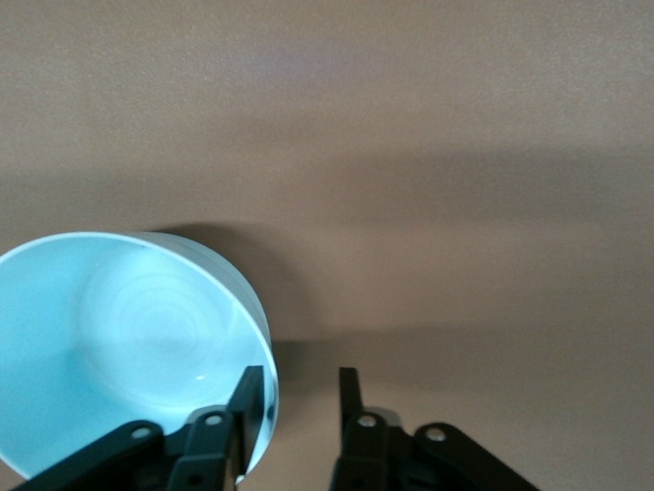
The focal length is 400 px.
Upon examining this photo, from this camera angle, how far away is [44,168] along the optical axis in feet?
0.55

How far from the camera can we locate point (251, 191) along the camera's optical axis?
6.60 inches

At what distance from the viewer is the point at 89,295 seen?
177 mm

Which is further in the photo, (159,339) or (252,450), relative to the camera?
(159,339)

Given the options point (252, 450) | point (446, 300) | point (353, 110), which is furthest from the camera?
point (446, 300)

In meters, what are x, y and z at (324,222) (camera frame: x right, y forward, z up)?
(-0.002, 0.171, 0.011)

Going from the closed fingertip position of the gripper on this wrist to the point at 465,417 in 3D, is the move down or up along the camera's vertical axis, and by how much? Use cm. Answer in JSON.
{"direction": "down", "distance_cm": 2.6}

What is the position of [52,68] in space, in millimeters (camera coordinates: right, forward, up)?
(-110, 156, 71)

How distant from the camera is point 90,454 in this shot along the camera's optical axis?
102mm

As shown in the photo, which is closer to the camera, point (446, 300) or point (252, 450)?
point (252, 450)

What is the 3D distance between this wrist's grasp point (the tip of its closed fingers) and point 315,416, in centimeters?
4.5

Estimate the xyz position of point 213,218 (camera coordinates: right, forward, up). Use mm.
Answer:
(-50, 171, 12)

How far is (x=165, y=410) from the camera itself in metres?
0.19

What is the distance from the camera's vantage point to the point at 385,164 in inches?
6.44

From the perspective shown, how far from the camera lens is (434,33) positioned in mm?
150

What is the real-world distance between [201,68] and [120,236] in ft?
0.24

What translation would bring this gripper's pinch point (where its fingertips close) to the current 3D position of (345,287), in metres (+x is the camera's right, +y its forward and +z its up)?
(0.018, 0.016, 0.041)

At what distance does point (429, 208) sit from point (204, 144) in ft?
0.32

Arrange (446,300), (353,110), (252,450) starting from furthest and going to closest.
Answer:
(446,300), (353,110), (252,450)

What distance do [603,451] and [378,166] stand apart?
189mm

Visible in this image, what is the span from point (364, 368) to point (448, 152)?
0.11 m

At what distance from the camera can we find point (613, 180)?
0.537 ft

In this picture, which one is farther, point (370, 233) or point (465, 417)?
point (465, 417)

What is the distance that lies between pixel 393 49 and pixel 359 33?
0.048 feet

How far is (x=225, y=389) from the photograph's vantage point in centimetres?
19.0

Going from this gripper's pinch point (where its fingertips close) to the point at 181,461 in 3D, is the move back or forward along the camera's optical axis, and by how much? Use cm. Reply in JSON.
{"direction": "back", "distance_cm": 7.0}

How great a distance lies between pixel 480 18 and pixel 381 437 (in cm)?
15.1
